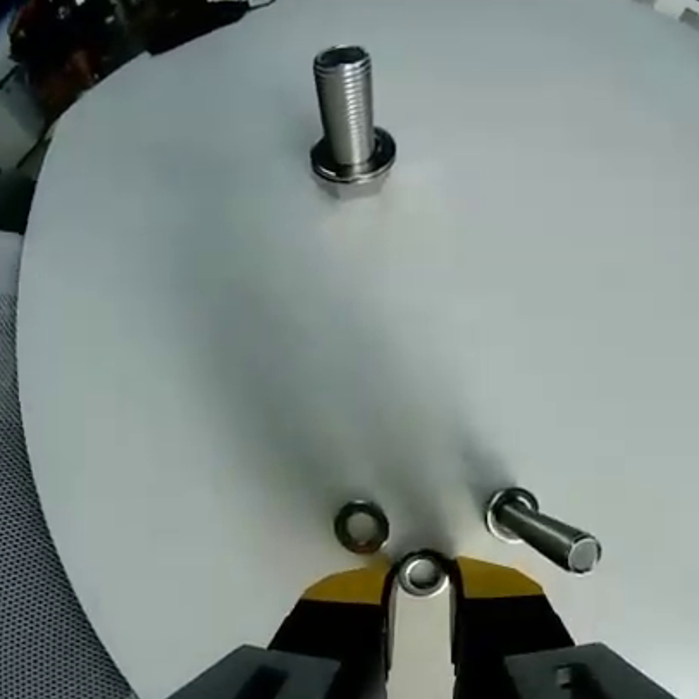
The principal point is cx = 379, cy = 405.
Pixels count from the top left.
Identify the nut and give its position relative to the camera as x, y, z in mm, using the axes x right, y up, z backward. (-15, -42, -118)
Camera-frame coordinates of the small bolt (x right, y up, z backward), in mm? (33, -31, -79)
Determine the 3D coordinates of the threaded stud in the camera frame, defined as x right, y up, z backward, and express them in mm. (-19, 97, -92)
